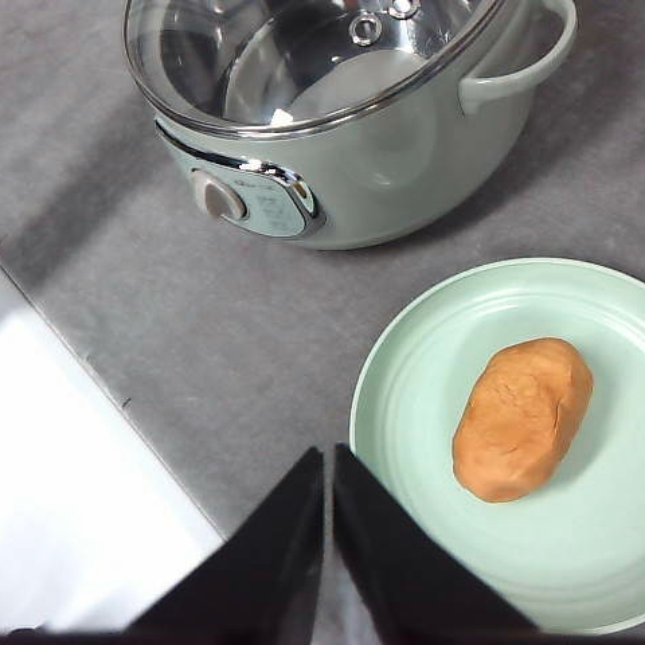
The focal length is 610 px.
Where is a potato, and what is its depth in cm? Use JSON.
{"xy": [527, 403], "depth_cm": 30.1}
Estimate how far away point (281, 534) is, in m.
0.09
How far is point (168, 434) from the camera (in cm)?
41.4
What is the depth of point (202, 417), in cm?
41.2
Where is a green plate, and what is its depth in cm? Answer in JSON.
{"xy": [634, 520], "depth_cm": 30.8}
